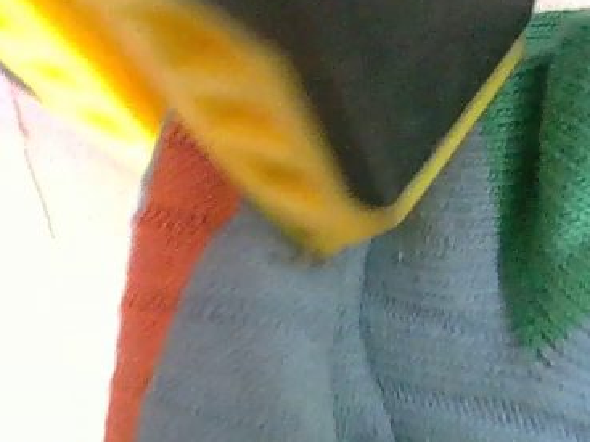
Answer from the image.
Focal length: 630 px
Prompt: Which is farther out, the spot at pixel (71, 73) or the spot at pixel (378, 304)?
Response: the spot at pixel (378, 304)

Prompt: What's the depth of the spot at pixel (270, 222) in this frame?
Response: around 82 millimetres

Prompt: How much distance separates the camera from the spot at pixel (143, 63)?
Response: around 58 millimetres

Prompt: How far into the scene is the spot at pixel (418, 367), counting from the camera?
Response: around 106 millimetres

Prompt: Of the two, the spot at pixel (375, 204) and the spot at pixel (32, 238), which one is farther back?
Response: the spot at pixel (32, 238)

